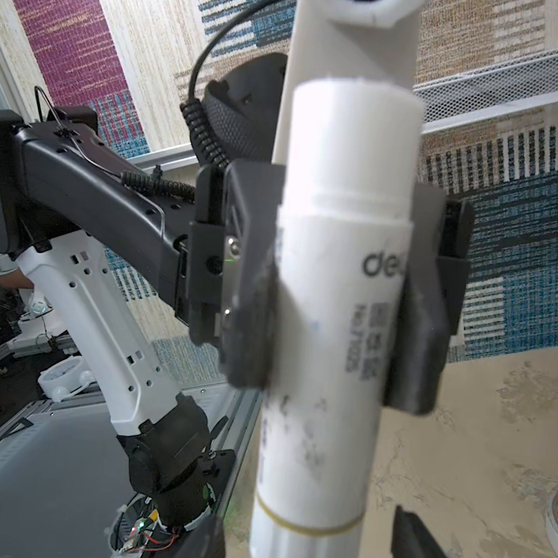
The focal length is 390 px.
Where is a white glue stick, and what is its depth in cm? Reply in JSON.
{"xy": [344, 228], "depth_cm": 6.2}
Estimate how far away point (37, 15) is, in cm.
58.3
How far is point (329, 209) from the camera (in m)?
0.06
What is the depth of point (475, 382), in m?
0.59
